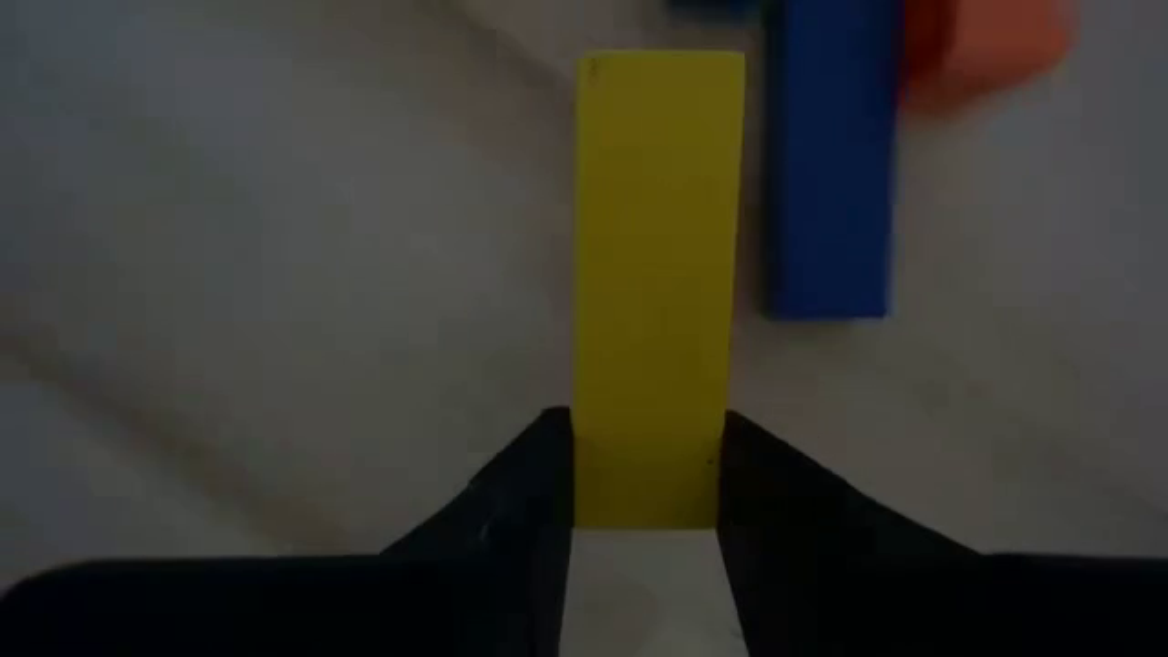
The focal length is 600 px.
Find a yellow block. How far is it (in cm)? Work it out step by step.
Position in the image: (659, 99)
Endpoints: (653, 528), (661, 52)
Size in the image = √((661 − 653)² + (528 − 52)²) = 476 px
Real size ≈ 7.4 cm
Depth = focal length × real size / size in the image = 600 × 7.4 / 476 = 9.3 cm
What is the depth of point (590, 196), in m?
0.091
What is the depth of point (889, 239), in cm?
12.3
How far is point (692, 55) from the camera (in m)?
0.087
